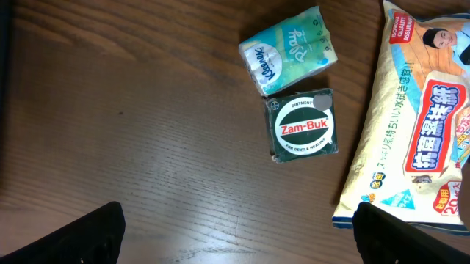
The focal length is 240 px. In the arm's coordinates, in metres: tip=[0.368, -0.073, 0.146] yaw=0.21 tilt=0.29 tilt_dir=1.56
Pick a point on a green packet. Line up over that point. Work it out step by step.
Green packet: pixel (288, 52)
Where the gripper would land: (226, 138)
Error right in the picture ≈ 0.051 m
Error up in the picture ≈ 0.082 m
Picture right, in the arm's axes = (cos(yaw), sin(yaw)) = (cos(0.21), sin(0.21)) = (0.978, 0.208)
Picture up, in the arm's axes = (-sin(yaw), cos(yaw)) = (-0.208, 0.978)
Move = error right × picture right + error up × picture up = 0.051 × (0.978, 0.208) + 0.082 × (-0.208, 0.978) = (0.033, 0.091) m
New position = tip + move = (0.368, -0.073) + (0.033, 0.091) = (0.401, 0.018) m
Distance to move = √(0.033² + 0.091²) = 0.097 m
Lined up before the move (within 0.02 m)? 0.097 ≥ 0.02, so no
